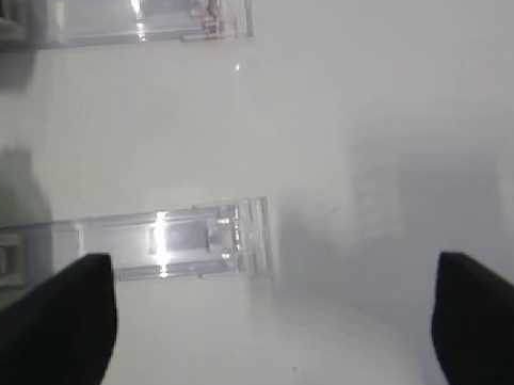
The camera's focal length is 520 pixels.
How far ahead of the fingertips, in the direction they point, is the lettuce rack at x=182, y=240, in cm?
13.9
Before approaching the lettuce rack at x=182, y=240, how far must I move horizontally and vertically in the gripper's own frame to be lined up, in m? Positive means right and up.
[-0.048, -0.062]
